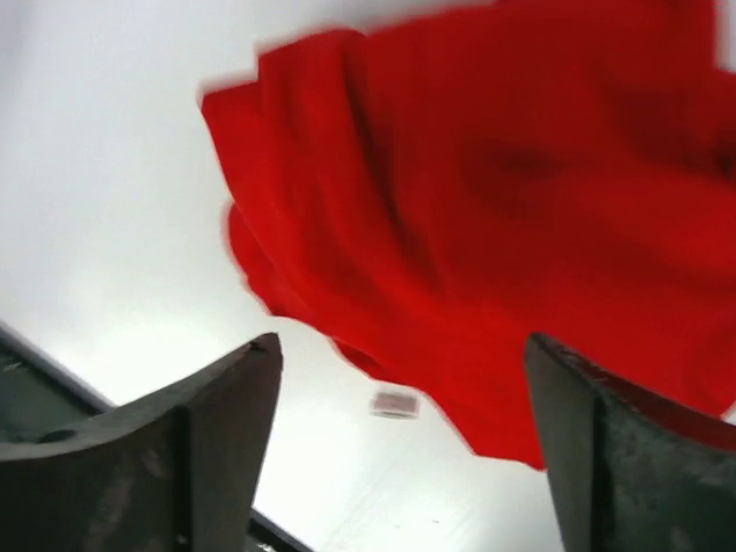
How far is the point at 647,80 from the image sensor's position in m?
0.209

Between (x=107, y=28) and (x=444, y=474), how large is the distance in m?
0.341

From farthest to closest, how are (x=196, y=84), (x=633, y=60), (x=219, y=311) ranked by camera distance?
(x=219, y=311), (x=196, y=84), (x=633, y=60)

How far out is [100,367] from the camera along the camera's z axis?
384 mm

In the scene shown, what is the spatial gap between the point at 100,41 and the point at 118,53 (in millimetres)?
13

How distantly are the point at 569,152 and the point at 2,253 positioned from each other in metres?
0.385

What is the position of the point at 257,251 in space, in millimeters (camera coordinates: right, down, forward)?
(-64, -15, 303)

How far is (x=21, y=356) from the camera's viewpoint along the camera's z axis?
0.401m

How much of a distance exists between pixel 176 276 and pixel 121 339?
74 mm

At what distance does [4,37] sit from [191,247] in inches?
6.52

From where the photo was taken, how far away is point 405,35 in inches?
8.12

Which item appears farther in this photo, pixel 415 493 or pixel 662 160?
pixel 415 493

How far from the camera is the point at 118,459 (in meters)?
0.068

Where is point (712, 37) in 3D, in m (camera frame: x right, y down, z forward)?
(0.150, -0.104, 0.206)

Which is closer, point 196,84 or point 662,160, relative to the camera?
point 662,160

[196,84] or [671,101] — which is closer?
[671,101]

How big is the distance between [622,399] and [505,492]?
0.872 ft

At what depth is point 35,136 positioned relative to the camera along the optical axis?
1.097 ft

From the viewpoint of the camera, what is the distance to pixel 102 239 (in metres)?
0.346

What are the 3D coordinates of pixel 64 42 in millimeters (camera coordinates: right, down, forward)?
(-178, -138, 308)

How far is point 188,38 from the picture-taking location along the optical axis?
285mm

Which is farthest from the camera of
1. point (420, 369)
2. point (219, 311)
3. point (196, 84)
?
point (219, 311)

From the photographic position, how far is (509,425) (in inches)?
10.77
